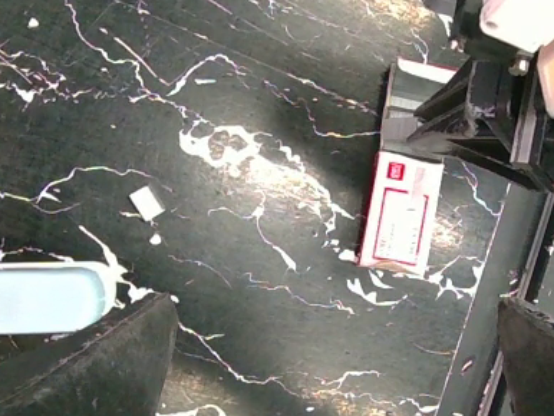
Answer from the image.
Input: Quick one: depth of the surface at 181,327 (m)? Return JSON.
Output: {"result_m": 0.315}
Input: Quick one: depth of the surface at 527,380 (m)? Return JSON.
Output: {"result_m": 0.118}
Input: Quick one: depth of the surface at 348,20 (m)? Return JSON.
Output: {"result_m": 0.333}
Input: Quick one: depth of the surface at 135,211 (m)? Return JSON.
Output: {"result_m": 0.312}
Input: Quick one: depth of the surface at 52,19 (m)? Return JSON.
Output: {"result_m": 0.307}
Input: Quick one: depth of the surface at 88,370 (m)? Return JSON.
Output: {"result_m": 0.103}
